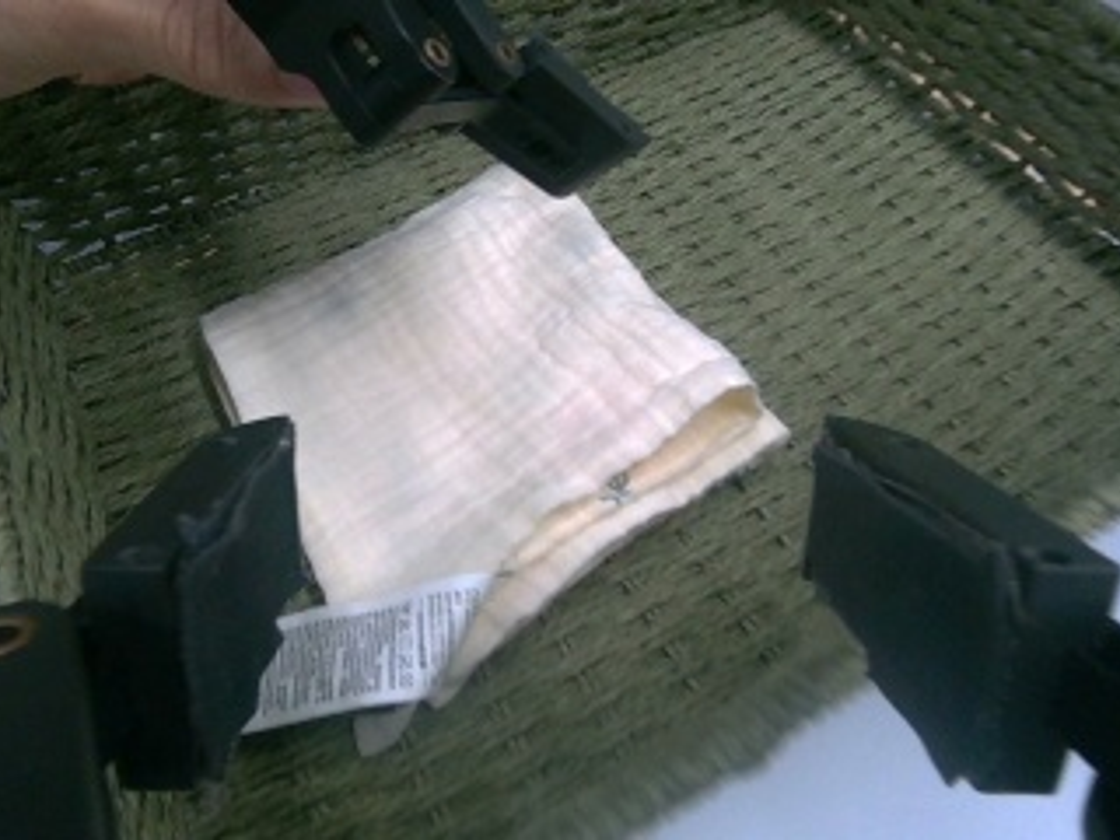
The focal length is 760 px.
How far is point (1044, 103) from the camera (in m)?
0.29
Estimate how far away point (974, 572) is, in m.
0.07
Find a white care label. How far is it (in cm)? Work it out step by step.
Pixel: (369, 663)
Opposite edges: (357, 608), (378, 704)
Apparent span = sqrt((378 - 357)**2 + (704 - 608)**2) = 98 px
Actual span ~ 2.6 cm
Depth = focal length * actual span / apparent span = 760 * 2.6 / 98 = 20.2 cm
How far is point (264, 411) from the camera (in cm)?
24.2
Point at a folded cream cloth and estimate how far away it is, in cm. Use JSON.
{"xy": [484, 372], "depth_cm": 24.1}
